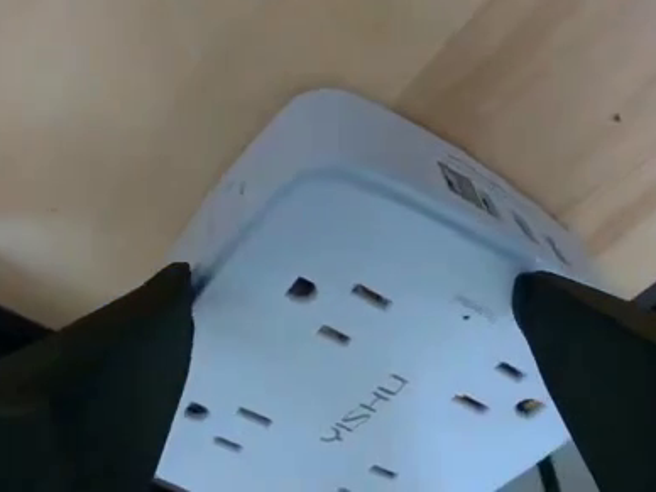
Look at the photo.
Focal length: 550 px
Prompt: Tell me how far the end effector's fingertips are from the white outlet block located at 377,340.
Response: 1.3 cm.

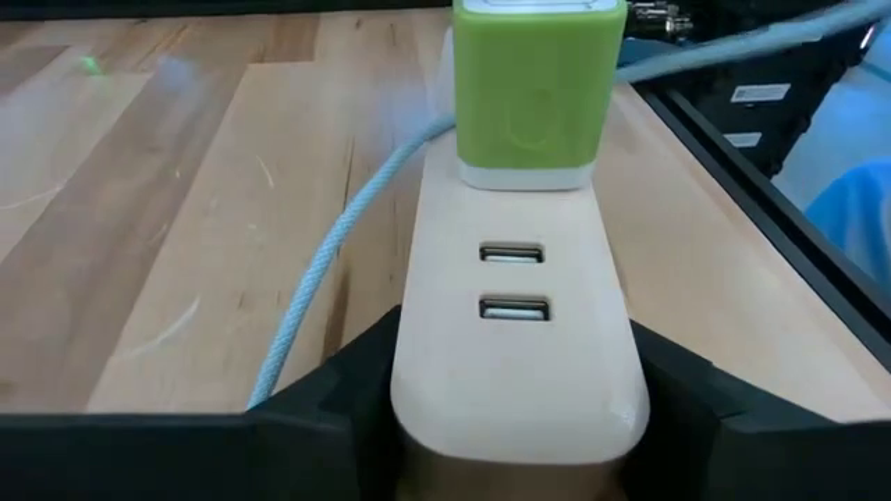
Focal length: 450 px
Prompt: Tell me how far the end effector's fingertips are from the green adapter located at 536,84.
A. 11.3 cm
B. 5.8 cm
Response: B.

